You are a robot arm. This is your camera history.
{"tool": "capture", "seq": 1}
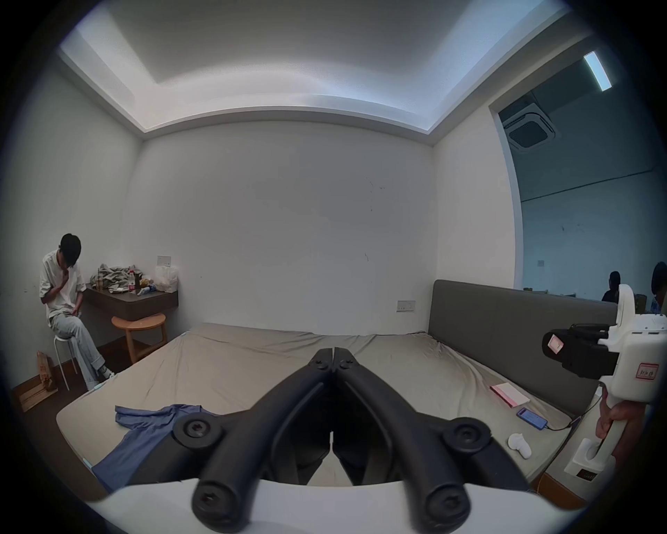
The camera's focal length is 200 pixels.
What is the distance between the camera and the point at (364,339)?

Around 1.47m.

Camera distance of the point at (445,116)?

Depth: 1.18m.

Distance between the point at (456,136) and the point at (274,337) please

approx 2.24m

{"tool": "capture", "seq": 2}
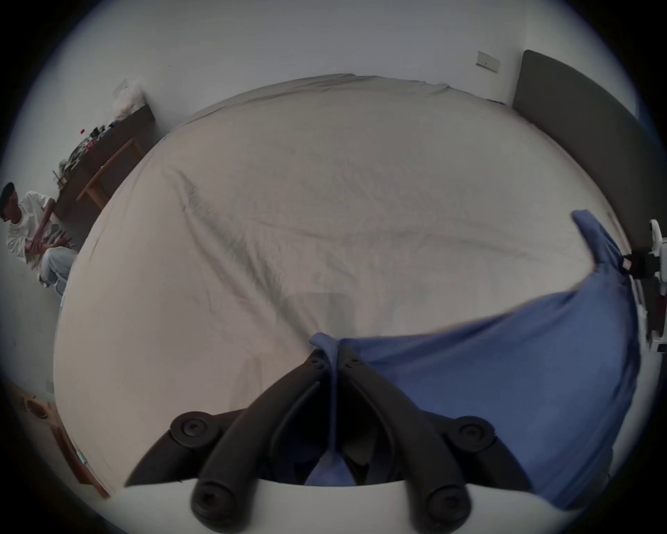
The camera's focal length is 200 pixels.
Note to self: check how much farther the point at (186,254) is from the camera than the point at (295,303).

It's 0.03m farther away.

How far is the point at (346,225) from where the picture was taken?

It's about 0.17m away.

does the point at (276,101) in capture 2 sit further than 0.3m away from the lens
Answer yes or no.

yes

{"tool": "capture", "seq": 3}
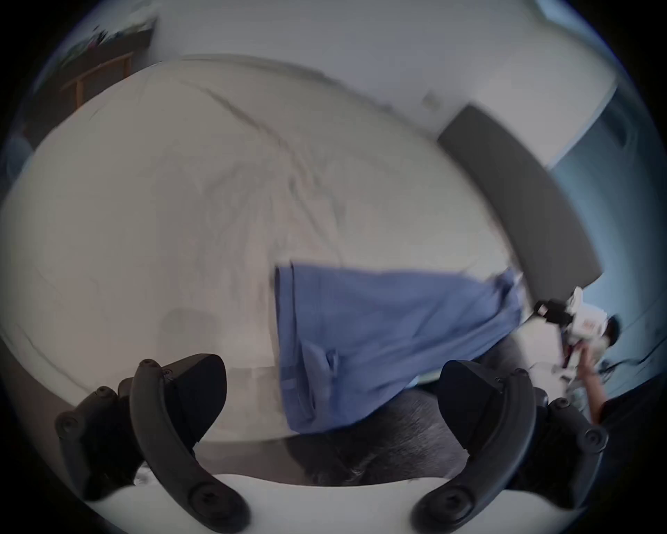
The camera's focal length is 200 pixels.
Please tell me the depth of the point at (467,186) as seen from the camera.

I'd say 0.88m.

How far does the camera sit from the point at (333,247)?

The depth is 0.22m.

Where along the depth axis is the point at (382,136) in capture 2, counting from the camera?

About 0.26m from the camera.

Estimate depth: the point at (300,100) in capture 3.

Somewhere near 0.40m.

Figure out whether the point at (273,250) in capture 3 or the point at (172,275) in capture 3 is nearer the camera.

The nearer one is the point at (172,275) in capture 3.

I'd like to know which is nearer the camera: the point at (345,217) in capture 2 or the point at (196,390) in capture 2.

The point at (196,390) in capture 2.

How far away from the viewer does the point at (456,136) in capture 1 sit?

Around 1.27m.

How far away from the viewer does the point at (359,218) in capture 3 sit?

The camera is 0.27m from the point at (359,218) in capture 3.

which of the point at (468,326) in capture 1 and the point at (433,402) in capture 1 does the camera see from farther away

My answer is the point at (468,326) in capture 1.

